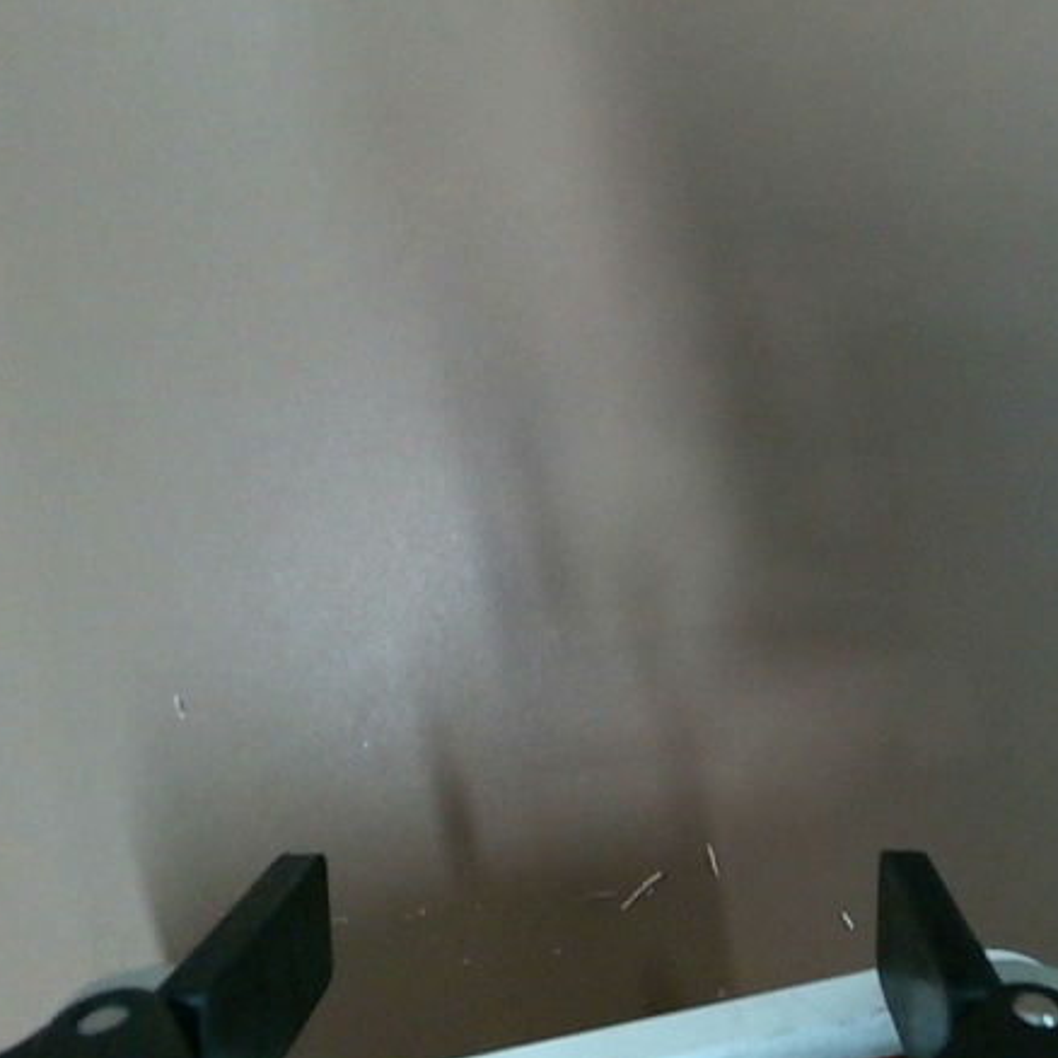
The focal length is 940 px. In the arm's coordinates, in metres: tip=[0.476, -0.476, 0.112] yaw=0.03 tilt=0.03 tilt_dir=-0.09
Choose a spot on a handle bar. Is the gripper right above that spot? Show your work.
Handle bar: pixel (682, 1044)
Where the gripper would land: (617, 693)
Gap right in the picture ≈ 0.012 m
Gap up in the picture ≈ -0.016 m
Picture right, in the arm's axes = (cos(yaw), sin(yaw)) = (cos(0.03), sin(0.03)) = (1.000, 0.030)
Picture up, in the arm's axes = (-sin(yaw), cos(yaw)) = (-0.030, 1.000)
Move = gap right * picture right + gap up * picture up = 0.012 * (1.000, 0.030) + (-0.016) * (-0.030, 1.000) = (0.012, -0.016) m
Goal = tip + move = (0.476, -0.476) + (0.012, -0.016) = (0.488, -0.492) m
Distance to move = sqrt(0.012^2 + (-0.016)^2) = 0.02000 m
Lined up (within 0.02 m)? 0.02000 >= 0.02, so no
